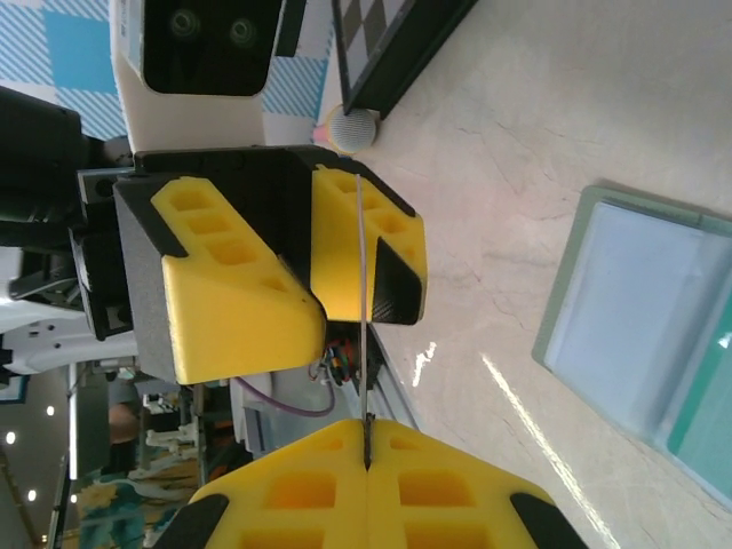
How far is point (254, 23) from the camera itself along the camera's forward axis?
0.14m

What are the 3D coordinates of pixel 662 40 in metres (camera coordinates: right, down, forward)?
(0.134, -0.104, 0.197)

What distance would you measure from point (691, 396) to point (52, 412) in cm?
380.9

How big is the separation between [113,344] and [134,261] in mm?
361

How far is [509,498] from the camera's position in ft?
0.20

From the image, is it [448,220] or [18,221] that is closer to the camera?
[18,221]

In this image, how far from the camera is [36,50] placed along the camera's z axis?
1.748 feet

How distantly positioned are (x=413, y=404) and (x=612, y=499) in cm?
20.3

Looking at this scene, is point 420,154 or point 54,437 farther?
point 54,437

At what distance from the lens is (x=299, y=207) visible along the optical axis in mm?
169

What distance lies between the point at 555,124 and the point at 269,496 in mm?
254

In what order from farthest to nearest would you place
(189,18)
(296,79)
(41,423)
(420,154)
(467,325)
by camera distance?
(41,423), (296,79), (420,154), (467,325), (189,18)

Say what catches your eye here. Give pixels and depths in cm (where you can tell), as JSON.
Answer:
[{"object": "card holder", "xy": [623, 332], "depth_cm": 20.7}, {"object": "dark card", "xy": [364, 344]}]

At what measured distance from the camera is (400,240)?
0.14 meters

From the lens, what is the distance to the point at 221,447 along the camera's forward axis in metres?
3.20

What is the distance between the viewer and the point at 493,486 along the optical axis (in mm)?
64

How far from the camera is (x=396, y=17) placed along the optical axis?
1.116 feet

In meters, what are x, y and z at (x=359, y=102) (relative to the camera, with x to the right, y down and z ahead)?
(-0.001, -0.164, 0.424)
